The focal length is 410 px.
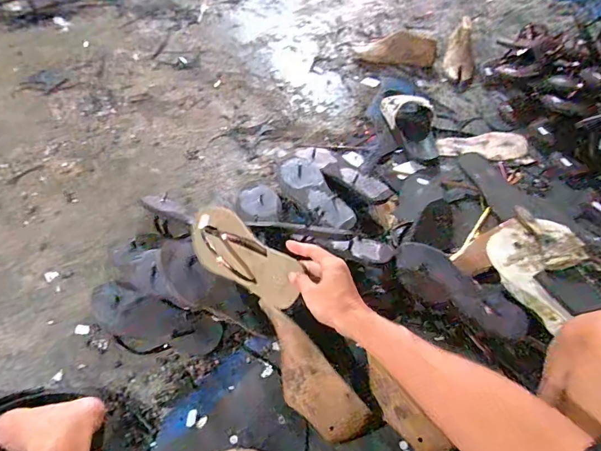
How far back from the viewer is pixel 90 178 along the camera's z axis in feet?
3.038

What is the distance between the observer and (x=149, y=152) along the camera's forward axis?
3.222 feet

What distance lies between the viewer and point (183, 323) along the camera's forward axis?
2.433 feet

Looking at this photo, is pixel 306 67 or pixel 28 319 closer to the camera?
pixel 28 319

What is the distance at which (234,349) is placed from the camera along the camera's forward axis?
0.711 meters

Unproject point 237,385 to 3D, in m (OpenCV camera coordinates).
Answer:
(-0.104, 0.262, 0.679)

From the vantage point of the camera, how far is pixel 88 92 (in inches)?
43.48

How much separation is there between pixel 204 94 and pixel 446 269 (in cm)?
78.9

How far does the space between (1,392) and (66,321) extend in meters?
0.143

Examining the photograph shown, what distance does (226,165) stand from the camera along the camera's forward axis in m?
0.956

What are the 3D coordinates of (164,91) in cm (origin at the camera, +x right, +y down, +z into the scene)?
(-37.4, -37.0, 111.2)

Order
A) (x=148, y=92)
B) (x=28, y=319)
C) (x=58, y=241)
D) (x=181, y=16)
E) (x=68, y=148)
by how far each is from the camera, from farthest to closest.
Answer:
1. (x=181, y=16)
2. (x=148, y=92)
3. (x=68, y=148)
4. (x=58, y=241)
5. (x=28, y=319)

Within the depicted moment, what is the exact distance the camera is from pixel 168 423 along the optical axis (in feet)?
2.153

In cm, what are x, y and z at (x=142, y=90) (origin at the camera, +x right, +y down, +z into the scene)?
(-43.4, -37.1, 111.2)

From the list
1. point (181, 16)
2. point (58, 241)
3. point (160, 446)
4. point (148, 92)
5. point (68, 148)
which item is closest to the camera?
point (160, 446)

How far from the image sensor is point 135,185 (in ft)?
2.995

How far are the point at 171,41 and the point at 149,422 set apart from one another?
1044mm

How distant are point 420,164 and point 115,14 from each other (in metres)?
1.049

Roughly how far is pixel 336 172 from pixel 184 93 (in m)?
0.530

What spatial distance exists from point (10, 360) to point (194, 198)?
425 millimetres

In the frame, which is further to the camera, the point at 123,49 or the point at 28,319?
the point at 123,49

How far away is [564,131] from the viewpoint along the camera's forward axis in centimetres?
91.4

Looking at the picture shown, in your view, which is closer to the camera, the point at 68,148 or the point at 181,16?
the point at 68,148
